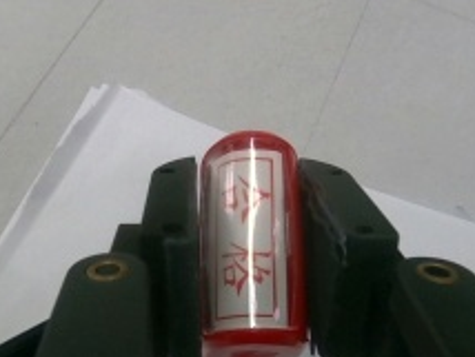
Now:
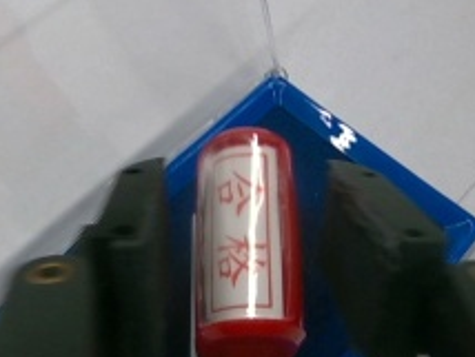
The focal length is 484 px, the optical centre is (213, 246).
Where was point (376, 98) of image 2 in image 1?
out of view
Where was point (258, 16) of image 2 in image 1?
out of view
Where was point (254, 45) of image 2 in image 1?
out of view
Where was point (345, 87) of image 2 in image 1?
out of view
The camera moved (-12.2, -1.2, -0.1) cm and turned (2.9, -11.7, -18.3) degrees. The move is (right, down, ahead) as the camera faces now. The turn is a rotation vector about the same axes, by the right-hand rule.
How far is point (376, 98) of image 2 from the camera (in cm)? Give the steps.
Match in image 1: out of view, so can't triangulate
Depth by eye ≈ 18.0 cm
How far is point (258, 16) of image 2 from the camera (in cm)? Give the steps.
Match in image 1: out of view, so can't triangulate
Depth by eye ≈ 19.6 cm
